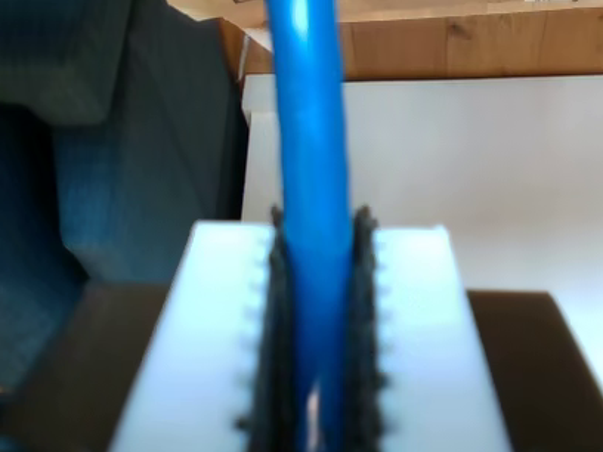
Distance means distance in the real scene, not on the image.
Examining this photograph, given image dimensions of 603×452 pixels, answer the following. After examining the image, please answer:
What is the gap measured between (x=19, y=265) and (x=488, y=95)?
4.185ft

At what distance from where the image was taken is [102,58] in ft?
3.804

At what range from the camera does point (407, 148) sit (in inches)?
79.73

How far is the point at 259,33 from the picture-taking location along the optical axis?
0.627m

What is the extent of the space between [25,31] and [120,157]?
198mm

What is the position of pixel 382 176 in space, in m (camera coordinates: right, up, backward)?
(0.180, 0.111, -2.005)

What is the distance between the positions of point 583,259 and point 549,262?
0.070 meters

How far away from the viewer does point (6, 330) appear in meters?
1.109

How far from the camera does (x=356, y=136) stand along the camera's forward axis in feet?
6.743

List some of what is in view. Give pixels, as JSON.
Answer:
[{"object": "cable", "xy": [306, 77]}]

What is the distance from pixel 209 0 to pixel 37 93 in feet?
1.876

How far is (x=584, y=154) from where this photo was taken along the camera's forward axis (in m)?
1.957

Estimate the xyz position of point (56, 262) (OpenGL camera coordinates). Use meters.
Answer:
(-0.308, -0.046, -1.154)

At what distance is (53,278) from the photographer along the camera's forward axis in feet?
3.756

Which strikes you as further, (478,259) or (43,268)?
(478,259)

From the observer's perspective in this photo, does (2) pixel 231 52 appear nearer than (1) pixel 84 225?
No

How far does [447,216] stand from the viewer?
1941 millimetres

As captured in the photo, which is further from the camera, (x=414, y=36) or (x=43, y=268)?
(x=414, y=36)
